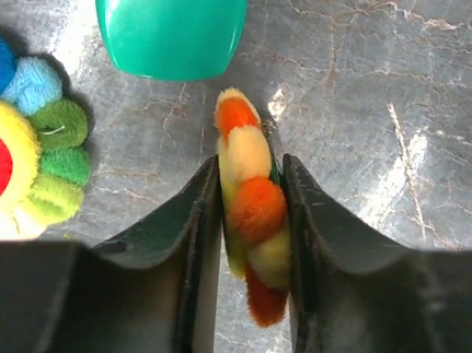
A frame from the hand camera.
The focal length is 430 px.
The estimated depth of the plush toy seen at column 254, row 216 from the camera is 10 cm.
